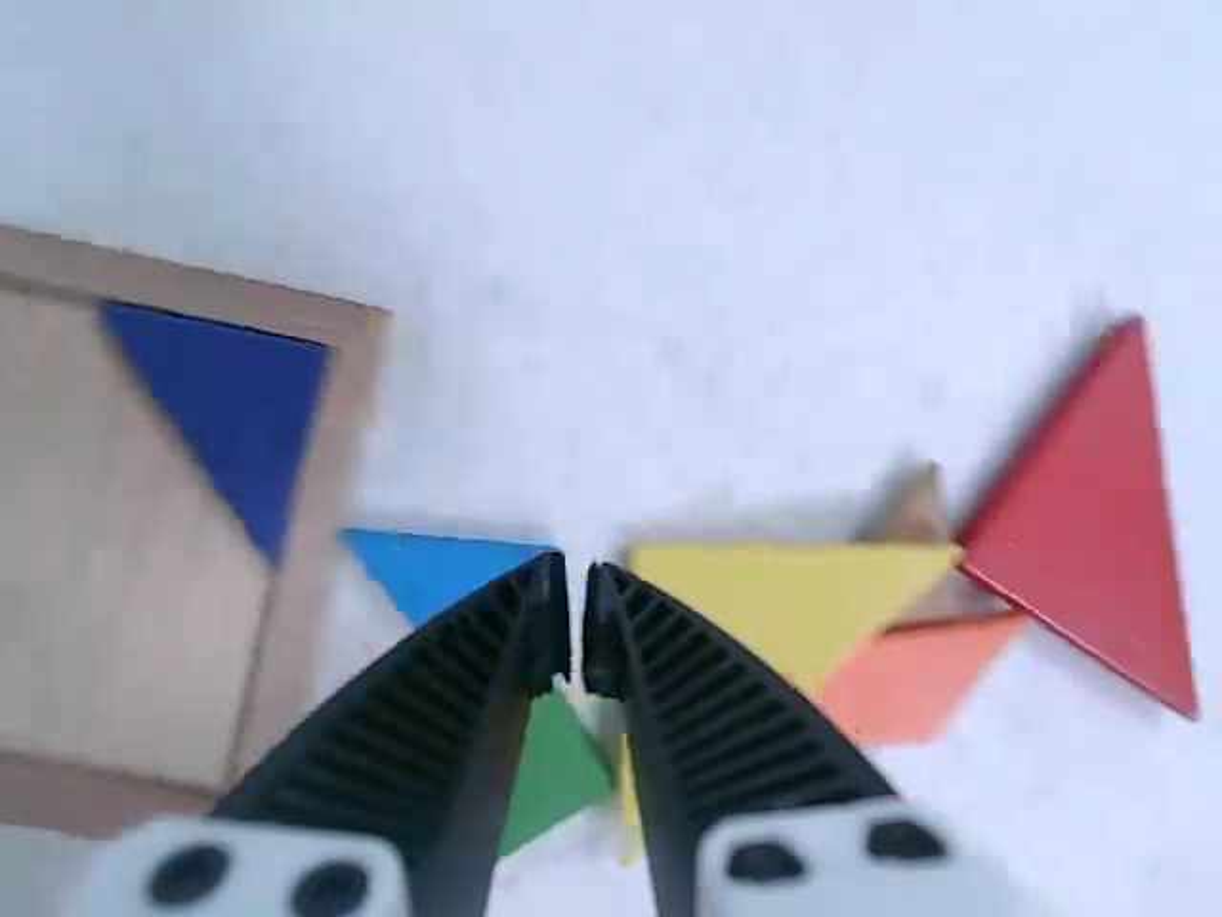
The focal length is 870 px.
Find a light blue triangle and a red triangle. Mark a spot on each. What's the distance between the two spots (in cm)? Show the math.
Light blue triangle: pixel (426, 572), depth ≈ 19.2 cm
Red triangle: pixel (1072, 535), depth ≈ 18.5 cm
Offset across the image ≈ 13.9 cm
Depth offset = 19.2 − 18.5 = 0.7 cm
Total distance = √(offset across the image² + depth offset²) = √(13.9² + 0.7²) = 13.9 cm
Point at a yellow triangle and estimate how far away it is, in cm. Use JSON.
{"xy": [799, 602], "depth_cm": 18.9}
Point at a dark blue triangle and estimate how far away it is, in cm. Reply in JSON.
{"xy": [235, 386], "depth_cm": 18.7}
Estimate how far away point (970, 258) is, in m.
0.189
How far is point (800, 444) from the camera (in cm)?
19.0
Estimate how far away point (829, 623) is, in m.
0.190
